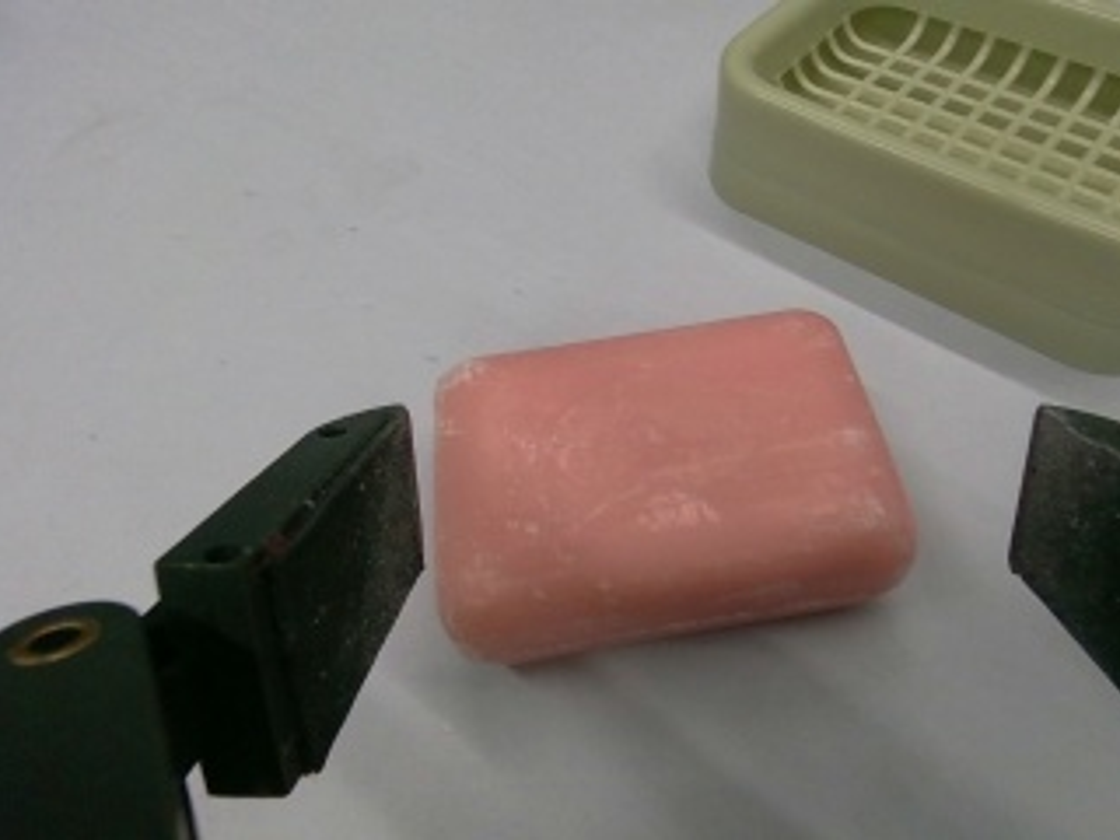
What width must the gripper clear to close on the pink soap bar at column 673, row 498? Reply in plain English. The pink soap bar at column 673, row 498 has a width of 5.2 centimetres.
